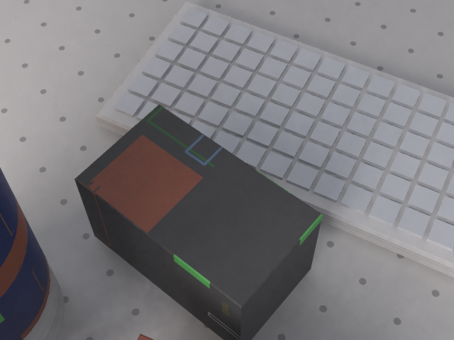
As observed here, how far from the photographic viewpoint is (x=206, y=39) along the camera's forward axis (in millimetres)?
519

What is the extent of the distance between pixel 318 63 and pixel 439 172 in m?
0.122

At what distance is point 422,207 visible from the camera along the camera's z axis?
43.8 centimetres

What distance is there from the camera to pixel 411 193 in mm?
447

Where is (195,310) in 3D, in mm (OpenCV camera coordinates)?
(-19, 83, 406)

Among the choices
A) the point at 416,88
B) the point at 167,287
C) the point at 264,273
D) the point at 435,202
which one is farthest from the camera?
the point at 416,88

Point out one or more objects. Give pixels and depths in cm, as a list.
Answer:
- keyboard [308, 127]: 47.3 cm

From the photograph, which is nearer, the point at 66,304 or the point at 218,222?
the point at 218,222

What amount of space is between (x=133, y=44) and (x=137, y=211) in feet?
0.672

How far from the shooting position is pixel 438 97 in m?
0.491

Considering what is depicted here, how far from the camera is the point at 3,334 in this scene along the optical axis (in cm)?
35.0

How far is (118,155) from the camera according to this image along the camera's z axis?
1.304 ft

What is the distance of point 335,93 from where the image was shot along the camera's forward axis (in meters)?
0.490

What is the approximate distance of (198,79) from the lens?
1.633ft

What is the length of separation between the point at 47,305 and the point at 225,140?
0.527 feet

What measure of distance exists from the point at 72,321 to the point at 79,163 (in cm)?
11.4

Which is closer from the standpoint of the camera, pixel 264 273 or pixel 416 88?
pixel 264 273

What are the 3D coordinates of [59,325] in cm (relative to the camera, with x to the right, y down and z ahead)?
(-9.9, 9.2, 40.8)
